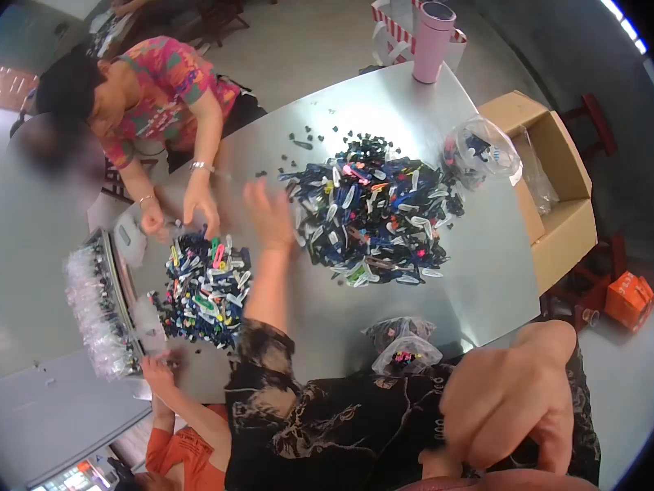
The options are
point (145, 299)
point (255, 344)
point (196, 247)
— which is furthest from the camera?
point (145, 299)

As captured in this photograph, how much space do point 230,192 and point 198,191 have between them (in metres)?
0.108

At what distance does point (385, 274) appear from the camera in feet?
1.648

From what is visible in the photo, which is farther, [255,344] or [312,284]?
[312,284]

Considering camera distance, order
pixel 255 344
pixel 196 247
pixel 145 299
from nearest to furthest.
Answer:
pixel 255 344, pixel 196 247, pixel 145 299

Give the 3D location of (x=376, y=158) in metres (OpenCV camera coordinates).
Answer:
(0.103, -0.179, 0.492)

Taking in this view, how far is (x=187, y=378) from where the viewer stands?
1.933 feet

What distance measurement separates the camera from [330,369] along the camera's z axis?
573mm

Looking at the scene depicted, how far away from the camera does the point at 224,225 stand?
618 mm

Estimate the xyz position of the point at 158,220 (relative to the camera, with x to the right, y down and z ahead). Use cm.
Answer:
(-39.6, -6.1, 49.7)

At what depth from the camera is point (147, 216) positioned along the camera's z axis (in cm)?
50.2

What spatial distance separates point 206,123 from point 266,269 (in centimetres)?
41.1

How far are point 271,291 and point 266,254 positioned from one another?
6.9cm

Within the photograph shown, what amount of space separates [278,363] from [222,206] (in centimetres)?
42.9

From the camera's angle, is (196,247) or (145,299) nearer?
(196,247)

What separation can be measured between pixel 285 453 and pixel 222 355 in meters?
0.479

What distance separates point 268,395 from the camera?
285 mm

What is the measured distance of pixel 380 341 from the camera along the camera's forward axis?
1.527ft

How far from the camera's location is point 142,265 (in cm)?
63.6

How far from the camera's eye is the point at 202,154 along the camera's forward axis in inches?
20.93

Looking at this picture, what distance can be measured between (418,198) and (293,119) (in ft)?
1.108

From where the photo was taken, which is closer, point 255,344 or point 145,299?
point 255,344

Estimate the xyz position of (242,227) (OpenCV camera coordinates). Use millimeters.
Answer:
(-209, -44, 597)
